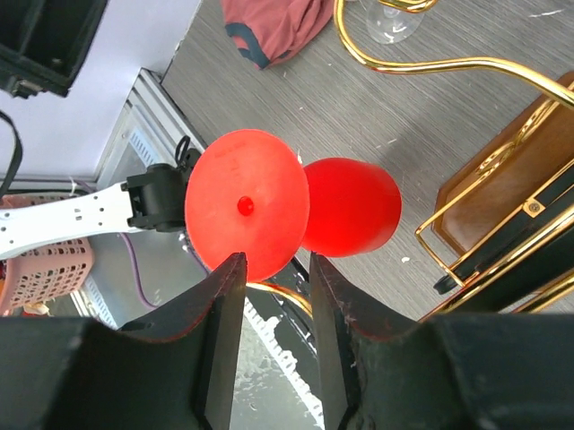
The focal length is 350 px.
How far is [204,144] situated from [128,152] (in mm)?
214

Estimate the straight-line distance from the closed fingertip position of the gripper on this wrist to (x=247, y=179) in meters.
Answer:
0.047

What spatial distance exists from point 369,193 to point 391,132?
0.187 m

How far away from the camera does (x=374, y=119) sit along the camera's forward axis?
1.370 feet

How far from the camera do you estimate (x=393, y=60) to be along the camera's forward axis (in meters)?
0.400

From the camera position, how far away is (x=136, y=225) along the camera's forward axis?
44.2 centimetres

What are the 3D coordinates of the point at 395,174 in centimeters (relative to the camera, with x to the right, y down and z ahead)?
(13.1, -5.2, 40.7)

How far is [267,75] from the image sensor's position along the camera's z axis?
502 millimetres

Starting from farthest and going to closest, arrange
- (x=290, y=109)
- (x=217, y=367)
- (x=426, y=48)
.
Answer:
(x=290, y=109) → (x=426, y=48) → (x=217, y=367)

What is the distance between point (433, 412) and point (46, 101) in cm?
74.5

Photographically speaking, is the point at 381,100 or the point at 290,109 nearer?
the point at 381,100

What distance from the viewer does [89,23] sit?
6.98 inches

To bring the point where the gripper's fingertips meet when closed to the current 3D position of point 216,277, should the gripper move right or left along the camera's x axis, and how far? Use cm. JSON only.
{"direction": "left", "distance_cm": 1.9}

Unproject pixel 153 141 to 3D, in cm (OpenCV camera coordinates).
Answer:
(-24.1, -14.7, 66.0)

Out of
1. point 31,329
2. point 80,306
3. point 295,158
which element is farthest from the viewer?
point 80,306

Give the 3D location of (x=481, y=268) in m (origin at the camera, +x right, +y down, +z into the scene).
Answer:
(0.165, 0.041, 0.289)

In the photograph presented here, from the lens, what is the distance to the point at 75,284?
0.818 meters

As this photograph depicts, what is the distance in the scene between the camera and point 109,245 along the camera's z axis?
77.1 cm

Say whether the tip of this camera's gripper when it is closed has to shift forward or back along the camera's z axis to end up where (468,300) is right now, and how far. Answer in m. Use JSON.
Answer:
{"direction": "back", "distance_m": 0.024}

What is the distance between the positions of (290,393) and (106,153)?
24.09 inches

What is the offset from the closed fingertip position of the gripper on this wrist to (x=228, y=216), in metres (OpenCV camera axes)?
(-0.025, -0.019, 0.030)

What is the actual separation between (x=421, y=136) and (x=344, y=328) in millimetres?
363

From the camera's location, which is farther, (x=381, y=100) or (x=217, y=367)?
(x=381, y=100)

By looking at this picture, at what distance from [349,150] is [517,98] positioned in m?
0.179

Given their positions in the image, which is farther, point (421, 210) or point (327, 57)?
point (327, 57)

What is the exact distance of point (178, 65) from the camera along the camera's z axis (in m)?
0.612

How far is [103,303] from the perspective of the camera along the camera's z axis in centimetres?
79.9
